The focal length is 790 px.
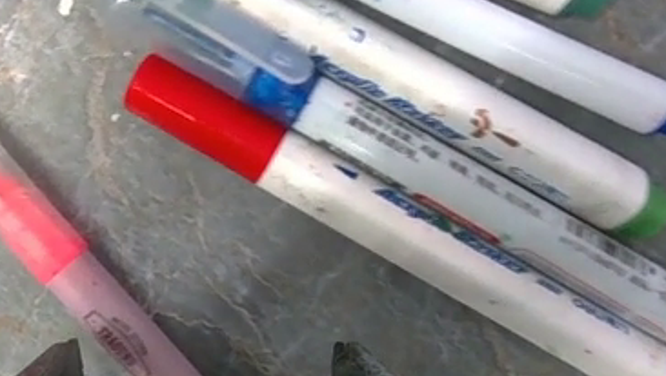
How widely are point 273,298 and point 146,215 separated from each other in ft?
0.102

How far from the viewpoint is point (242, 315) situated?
0.527 ft

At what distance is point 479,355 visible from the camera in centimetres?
16.5

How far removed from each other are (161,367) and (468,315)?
0.210ft

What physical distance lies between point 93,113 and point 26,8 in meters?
0.024

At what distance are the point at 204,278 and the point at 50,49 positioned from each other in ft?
0.181

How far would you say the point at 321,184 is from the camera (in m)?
0.147

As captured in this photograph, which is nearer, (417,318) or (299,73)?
(299,73)

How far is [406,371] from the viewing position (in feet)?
0.539

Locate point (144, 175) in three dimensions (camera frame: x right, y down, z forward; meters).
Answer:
(-0.038, -0.003, 0.156)

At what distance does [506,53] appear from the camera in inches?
5.87

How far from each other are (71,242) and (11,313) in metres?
0.023

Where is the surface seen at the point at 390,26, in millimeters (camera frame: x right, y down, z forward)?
(10, -30, 155)

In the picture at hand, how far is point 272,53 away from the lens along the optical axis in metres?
0.142

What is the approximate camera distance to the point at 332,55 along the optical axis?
0.145 metres

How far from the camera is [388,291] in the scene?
0.532 ft

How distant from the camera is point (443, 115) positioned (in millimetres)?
148

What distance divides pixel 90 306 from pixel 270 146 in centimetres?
5.0

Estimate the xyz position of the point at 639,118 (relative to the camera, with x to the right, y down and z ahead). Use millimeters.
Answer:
(54, -12, 153)
